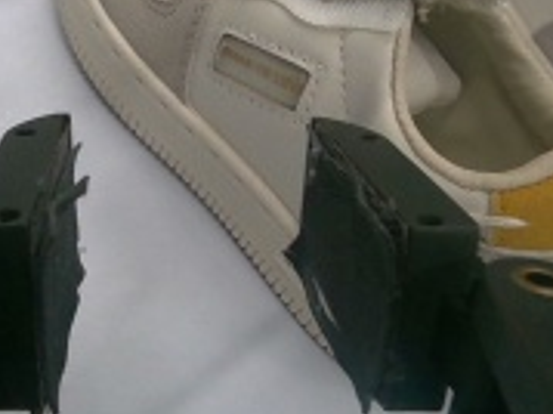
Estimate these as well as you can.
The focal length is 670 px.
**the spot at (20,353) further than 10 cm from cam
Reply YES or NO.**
NO.

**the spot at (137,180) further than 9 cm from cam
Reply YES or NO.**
YES.

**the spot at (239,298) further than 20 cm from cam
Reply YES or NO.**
NO.

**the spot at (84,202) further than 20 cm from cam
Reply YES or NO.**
NO.

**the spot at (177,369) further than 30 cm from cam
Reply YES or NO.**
NO.

